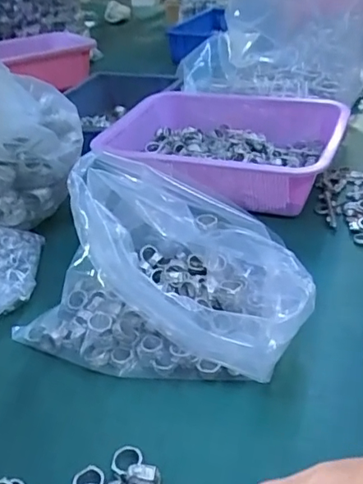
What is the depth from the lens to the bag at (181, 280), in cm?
45.5
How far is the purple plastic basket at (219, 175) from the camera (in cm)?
70.4
